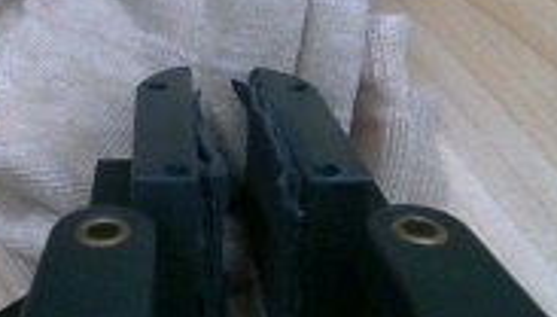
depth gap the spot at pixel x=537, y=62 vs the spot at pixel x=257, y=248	5.5cm
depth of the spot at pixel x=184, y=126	8.0cm
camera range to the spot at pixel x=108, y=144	9.3cm
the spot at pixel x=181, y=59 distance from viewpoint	9.6cm
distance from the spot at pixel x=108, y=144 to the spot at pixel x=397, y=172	4.4cm
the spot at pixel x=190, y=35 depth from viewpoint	9.5cm
